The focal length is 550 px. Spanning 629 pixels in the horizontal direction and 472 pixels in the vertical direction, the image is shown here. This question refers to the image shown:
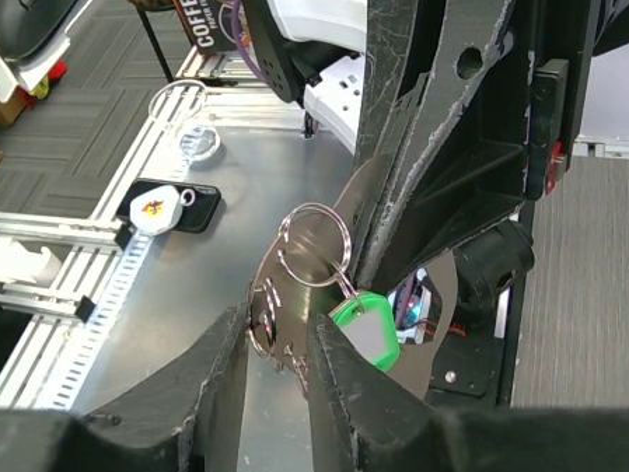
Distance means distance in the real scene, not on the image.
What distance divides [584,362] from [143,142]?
693 mm

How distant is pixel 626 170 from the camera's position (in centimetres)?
66.5

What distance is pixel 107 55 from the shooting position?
2.547 metres

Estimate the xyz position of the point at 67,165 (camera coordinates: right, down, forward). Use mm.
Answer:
(-980, -278, 2134)

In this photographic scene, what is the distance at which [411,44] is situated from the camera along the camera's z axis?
0.177 metres

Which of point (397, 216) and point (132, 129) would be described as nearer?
point (397, 216)

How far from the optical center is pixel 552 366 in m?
0.550

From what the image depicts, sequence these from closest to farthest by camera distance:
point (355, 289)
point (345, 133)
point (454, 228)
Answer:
point (355, 289) < point (454, 228) < point (345, 133)

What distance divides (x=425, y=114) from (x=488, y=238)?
0.335 m

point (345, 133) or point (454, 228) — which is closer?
point (454, 228)

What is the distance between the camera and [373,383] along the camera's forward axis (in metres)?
0.093

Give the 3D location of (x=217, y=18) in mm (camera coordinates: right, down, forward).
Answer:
(-161, -359, 910)

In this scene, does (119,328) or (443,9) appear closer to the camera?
(443,9)

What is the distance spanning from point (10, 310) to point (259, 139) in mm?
426

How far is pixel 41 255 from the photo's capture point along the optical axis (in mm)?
756

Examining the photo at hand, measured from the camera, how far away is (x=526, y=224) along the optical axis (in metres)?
0.648

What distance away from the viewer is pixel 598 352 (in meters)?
0.548

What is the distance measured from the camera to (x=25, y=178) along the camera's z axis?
2147 mm

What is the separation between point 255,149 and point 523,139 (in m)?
0.650

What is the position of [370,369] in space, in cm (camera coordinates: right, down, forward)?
(1.0, 2.4, 10.0)

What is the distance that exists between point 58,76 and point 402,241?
2.740 metres

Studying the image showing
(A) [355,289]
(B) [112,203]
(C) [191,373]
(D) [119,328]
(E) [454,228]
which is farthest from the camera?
(B) [112,203]

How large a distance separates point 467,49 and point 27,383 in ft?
2.225
